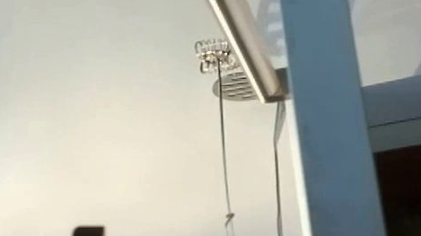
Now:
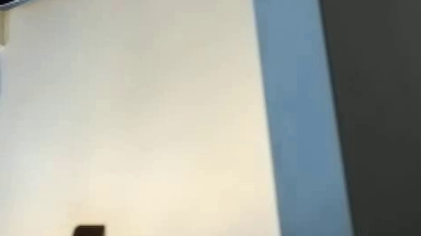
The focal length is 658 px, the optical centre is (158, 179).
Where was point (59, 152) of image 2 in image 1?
out of view
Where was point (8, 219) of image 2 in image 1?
out of view
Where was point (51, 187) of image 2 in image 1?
out of view
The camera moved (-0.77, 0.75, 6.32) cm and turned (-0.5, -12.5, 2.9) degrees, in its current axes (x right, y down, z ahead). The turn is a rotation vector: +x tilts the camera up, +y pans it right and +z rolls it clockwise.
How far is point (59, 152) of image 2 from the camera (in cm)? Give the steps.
In image 1: out of view, so can't triangulate
Depth ≈ 110.4 cm
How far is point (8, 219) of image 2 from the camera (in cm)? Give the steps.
In image 1: out of view, so can't triangulate
Depth ≈ 114.7 cm
